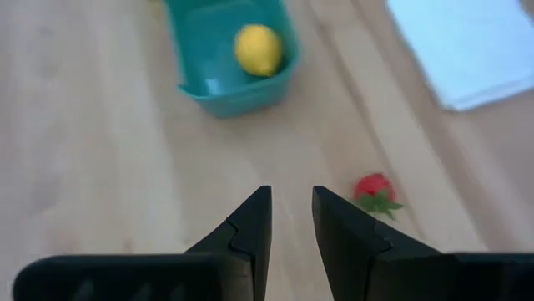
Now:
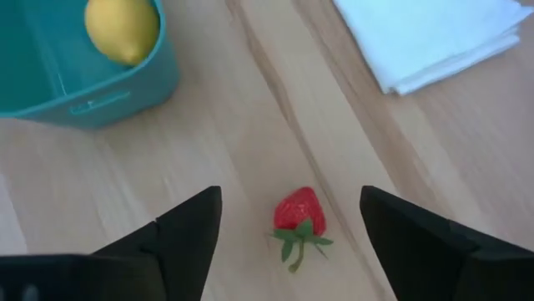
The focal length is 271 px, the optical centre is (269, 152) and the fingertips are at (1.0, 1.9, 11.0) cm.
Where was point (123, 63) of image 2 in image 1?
[254, 73]
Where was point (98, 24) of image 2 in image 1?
[245, 47]
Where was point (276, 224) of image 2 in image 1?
[357, 194]
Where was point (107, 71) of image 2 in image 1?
[236, 78]
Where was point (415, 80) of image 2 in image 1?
[469, 101]
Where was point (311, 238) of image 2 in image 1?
[385, 204]
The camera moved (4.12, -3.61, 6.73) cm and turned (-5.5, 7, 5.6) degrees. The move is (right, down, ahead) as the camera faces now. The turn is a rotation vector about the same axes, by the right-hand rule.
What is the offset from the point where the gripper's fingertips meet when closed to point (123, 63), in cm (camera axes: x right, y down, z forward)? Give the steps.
In image 1: (254, 73)
Lens distortion: small
Corrected for the turn = (254, 73) rotated by (5.5, -7, -5.6) degrees = (210, 46)
Disparity in x = 210 - 123 = 87 px
Pixels from centre = 210 - 269 = -59 px
Depth = (focal length * move right - pixels from centre * move ahead) / disparity = (271 * 4.12 - (-59) * 6.73) / 87 = (1116.52 - (-397.07)) / 87 = 1513.59 / 87 = 17.4 cm
Right of the camera ~ -9.4 cm
Down from the camera ~ -5.9 cm
Offset = (right, down, depth) - fingertips = (-9.4, -5.9, 17.4) - (1.0, 1.9, 11.0) = (-10.4, -7.8, 6.4) cm
Between the fingers? no
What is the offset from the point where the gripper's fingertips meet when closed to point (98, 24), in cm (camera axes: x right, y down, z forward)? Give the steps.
In image 1: (245, 47)
Lens distortion: small
Corrected for the turn = (245, 47) rotated by (5.5, -7, -5.6) degrees = (197, 18)
Disparity in x = 197 - 98 = 99 px
Pixels from centre = 197 - 269 = -72 px
Depth = (focal length * move right - pixels from centre * move ahead) / disparity = (271 * 4.12 - (-72) * 6.73) / 99 = (1116.52 - (-484.56)) / 99 = 1601.08 / 99 = 16.2 cm
Right of the camera ~ -10.3 cm
Down from the camera ~ -7.8 cm
Offset = (right, down, depth) - fingertips = (-10.3, -7.8, 16.2) - (1.0, 1.9, 11.0) = (-11.3, -9.7, 5.2) cm
Between the fingers? no
